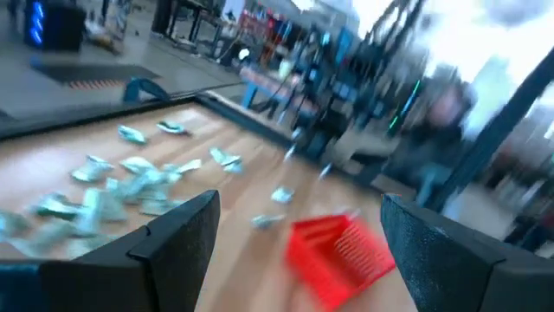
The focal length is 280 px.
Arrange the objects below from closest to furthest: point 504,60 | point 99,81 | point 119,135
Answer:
1. point 119,135
2. point 99,81
3. point 504,60

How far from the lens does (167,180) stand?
0.413m

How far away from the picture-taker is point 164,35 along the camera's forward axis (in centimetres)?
482.1

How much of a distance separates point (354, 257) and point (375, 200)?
0.320 m

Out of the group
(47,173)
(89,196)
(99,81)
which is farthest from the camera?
(99,81)

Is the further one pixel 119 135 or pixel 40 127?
pixel 119 135

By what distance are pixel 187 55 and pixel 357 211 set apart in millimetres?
4681

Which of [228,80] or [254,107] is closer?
[254,107]

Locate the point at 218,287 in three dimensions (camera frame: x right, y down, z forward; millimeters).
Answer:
(-66, 141, 305)

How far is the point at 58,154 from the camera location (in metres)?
0.373

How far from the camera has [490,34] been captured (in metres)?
3.045

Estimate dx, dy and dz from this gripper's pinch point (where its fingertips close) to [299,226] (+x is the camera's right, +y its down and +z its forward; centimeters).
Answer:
(1.7, 7.3, 27.2)

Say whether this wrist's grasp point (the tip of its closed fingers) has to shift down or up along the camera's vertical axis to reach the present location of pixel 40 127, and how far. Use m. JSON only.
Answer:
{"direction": "up", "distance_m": 0.062}

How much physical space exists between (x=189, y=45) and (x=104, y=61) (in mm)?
1990

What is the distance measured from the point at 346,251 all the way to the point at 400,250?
39.4 cm

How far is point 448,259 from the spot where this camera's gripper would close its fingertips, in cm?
5.2

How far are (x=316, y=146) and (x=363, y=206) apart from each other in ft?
0.680

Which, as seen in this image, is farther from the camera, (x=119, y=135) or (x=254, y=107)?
(x=254, y=107)

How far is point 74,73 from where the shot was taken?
2.467 meters

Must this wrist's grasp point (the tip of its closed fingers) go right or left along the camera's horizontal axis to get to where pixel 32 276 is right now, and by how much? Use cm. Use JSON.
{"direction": "left", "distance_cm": 4.1}

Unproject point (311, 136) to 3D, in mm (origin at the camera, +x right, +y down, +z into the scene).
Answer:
(90, -61, 784)

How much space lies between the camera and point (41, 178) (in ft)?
1.072

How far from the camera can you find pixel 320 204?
1.912 ft

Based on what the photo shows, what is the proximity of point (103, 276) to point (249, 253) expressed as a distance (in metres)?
0.342

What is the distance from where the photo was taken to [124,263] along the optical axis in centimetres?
5.6

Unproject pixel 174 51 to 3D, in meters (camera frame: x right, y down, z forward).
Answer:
(-1.800, -1.838, 4.798)

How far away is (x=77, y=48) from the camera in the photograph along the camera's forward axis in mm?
2902
